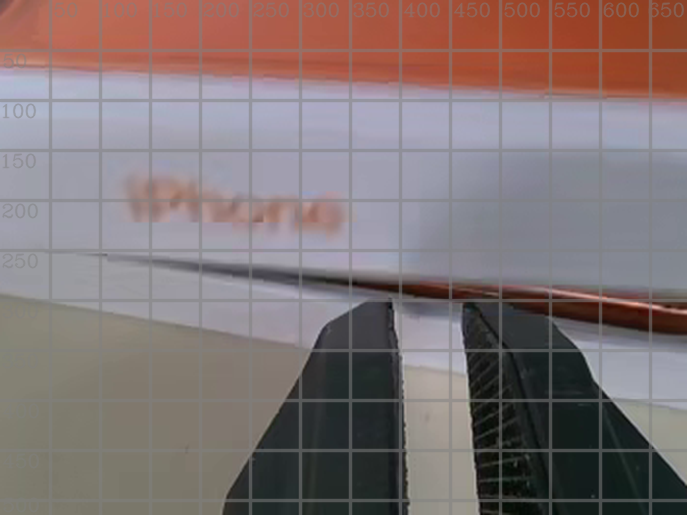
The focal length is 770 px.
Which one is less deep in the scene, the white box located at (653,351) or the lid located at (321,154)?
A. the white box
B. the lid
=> B
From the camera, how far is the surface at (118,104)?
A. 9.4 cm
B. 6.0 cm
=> A
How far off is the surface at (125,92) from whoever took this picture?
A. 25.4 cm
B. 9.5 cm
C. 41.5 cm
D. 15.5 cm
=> B
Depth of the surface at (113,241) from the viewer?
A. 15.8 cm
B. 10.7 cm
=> B
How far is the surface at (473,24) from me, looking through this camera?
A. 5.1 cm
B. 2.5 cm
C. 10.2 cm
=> C
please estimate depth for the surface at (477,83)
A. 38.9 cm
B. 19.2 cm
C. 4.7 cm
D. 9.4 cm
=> D
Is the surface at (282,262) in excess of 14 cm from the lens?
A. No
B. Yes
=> A
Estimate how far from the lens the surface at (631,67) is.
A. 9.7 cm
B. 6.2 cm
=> A
